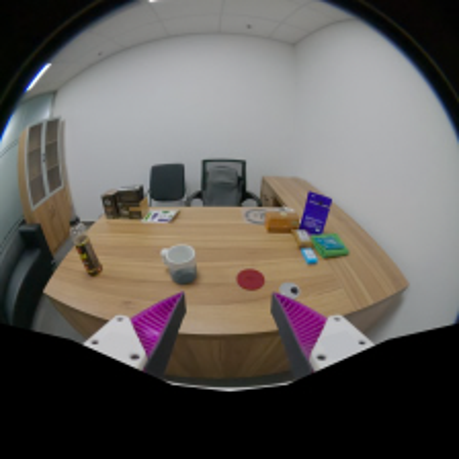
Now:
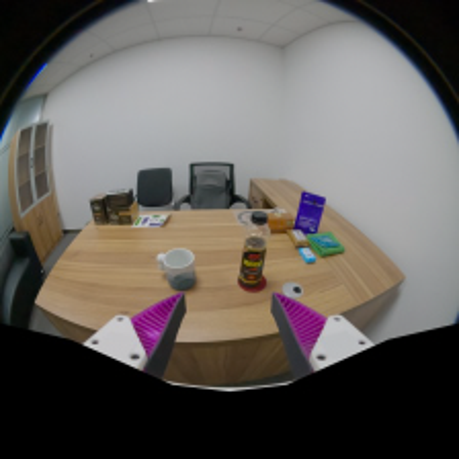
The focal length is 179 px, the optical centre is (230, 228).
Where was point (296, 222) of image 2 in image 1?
[302, 222]
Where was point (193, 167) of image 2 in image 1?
[206, 163]
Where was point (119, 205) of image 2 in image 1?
[130, 201]
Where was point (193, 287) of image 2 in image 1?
[194, 282]
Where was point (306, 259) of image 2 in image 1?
[307, 260]
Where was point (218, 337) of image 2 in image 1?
[212, 330]
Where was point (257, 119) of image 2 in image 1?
[269, 117]
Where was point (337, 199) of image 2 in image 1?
[346, 199]
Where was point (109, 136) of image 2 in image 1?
[122, 131]
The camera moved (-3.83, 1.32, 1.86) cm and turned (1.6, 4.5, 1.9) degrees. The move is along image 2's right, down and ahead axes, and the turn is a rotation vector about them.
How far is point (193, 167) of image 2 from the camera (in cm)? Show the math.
In image 1: (206, 163)
Lens distortion: small
Corrected for the turn = (206, 163) rotated by (-1.6, -4.5, -1.9) degrees = (190, 169)
Disparity in x = 190 - 193 = -3 px, too small to triangulate
Depth by eye ≈ 160.9 cm
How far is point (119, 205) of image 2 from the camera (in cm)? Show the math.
In image 1: (130, 201)
Lens distortion: too large to triangulate
Depth by eye ≈ 75.4 cm
